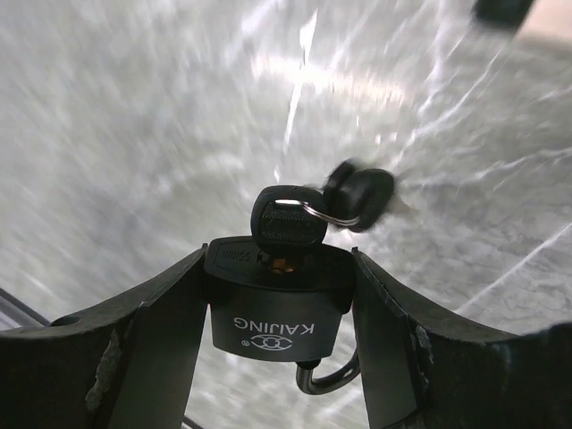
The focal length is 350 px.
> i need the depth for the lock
13.0 centimetres
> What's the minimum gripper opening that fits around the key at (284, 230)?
2.7 centimetres
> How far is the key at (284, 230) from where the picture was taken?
12.9 centimetres
